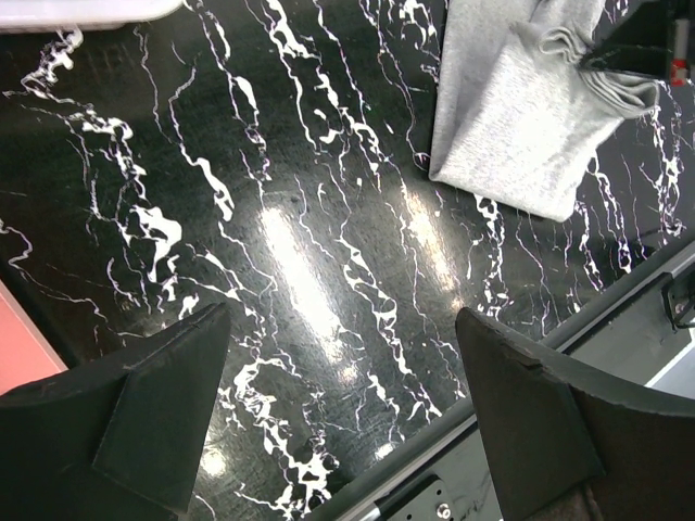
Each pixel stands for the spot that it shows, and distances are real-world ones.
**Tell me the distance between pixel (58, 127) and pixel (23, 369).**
About 165 millimetres.

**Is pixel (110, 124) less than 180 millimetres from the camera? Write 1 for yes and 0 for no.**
0

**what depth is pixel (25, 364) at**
About 271 millimetres.

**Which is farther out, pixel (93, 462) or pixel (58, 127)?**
Pixel (58, 127).

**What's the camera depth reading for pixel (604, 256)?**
About 533 millimetres.

